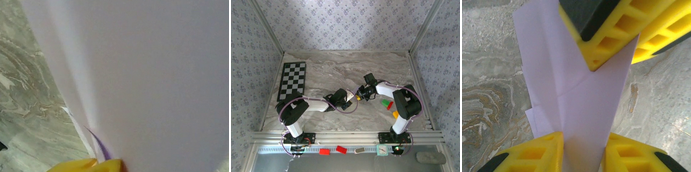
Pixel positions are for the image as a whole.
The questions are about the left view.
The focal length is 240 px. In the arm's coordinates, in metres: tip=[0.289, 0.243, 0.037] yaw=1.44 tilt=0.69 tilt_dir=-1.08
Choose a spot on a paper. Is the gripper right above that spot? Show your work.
Paper: at (171, 54)
Going straight down, the gripper lands at: (151, 130)
Offset right in the picture ≈ 0.004 m
Offset up in the picture ≈ 0.048 m
Picture right, in the arm's axes = (cos(yaw), sin(yaw)) = (cos(1.44), sin(1.44)) = (0.130, 0.991)
Picture up, in the arm's axes = (-sin(yaw), cos(yaw)) = (-0.991, 0.130)
Move = offset right · picture right + offset up · picture up = 0.004 · (0.130, 0.991) + 0.048 · (-0.991, 0.130) = (-0.047, 0.010) m
New position = tip + move = (0.289, 0.243) + (-0.047, 0.010) = (0.242, 0.253) m
Distance to move = √((-0.047)² + 0.010²) = 0.048 m
Lined up (within 0.02 m)? 0.048 ≥ 0.02, so no
